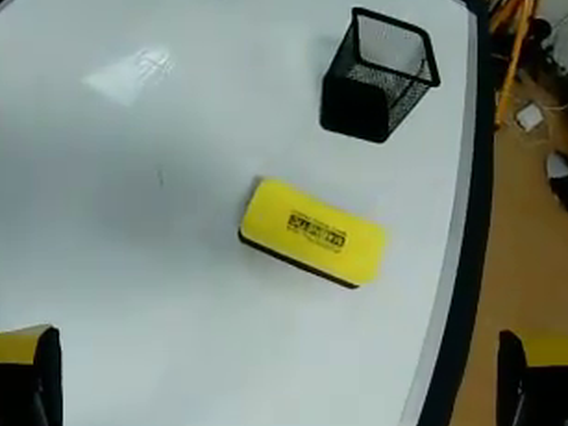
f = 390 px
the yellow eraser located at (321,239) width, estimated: 5 cm
